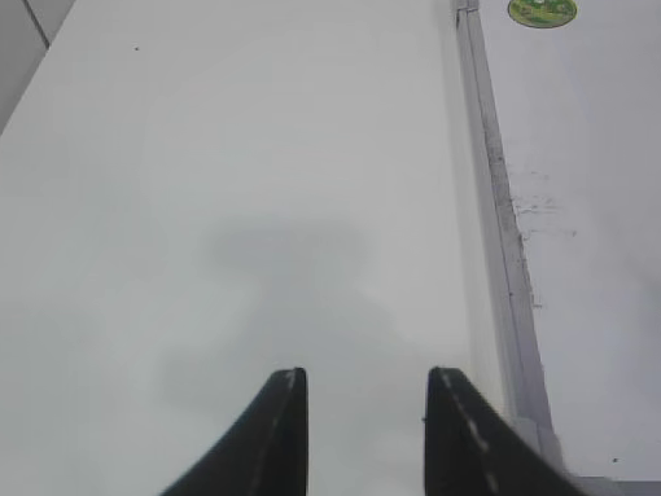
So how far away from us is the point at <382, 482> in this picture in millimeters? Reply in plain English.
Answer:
The camera is 300 millimeters from the point at <382, 482>.
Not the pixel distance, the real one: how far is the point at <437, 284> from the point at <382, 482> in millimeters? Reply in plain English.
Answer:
About 119 millimeters.
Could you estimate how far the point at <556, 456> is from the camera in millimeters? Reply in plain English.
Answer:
The camera is 294 millimeters from the point at <556, 456>.
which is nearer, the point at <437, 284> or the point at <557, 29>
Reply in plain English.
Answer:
The point at <437, 284> is the nearer one.
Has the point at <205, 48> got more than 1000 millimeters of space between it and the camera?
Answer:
no
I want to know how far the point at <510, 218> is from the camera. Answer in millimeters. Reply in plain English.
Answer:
About 386 millimeters.
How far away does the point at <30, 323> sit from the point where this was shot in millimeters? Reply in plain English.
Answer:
378 millimeters or so.
